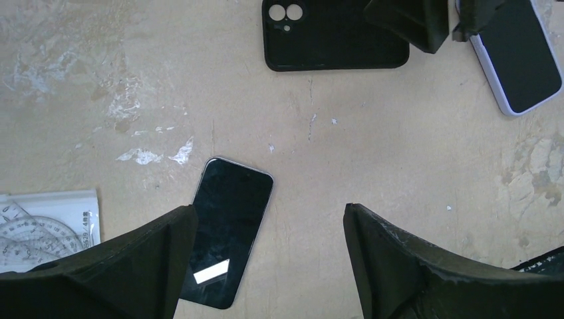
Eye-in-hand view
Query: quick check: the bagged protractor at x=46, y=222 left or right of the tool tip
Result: Easy: left.
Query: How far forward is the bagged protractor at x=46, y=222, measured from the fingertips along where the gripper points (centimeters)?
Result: About 5.5 cm.
